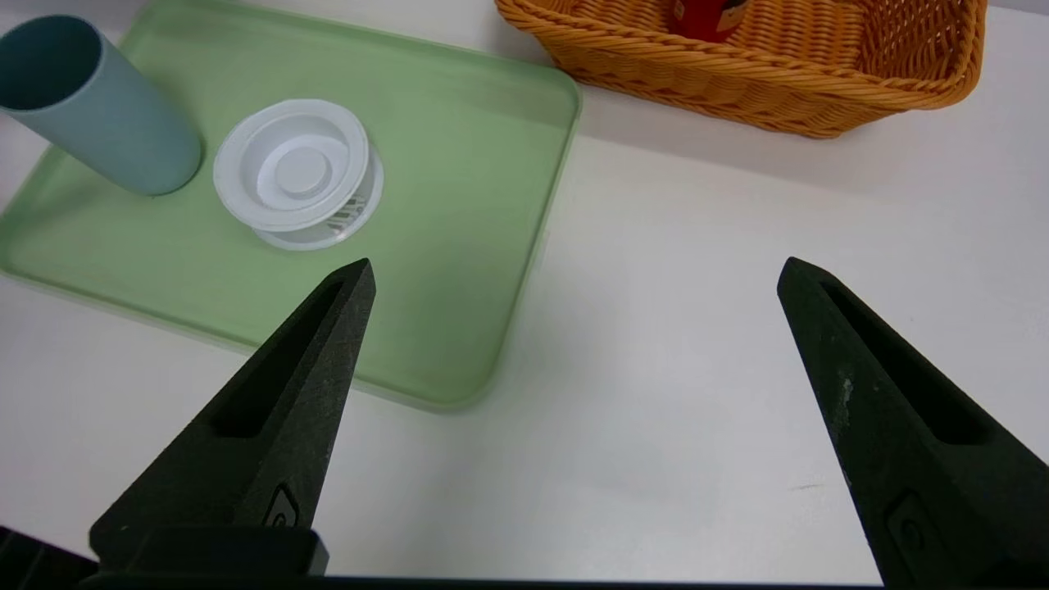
1. Is the white spool too wide for gripper fingers that max out at 2 in?
A) No B) Yes
B
2. From the camera's view, to reach the cup, which way must the white spool travel horizontally?
A) right B) left
B
3. Across the image, toward the green tray at pixel x=468, y=113, which way does the white spool need to go? Left or right?
A) right B) left
A
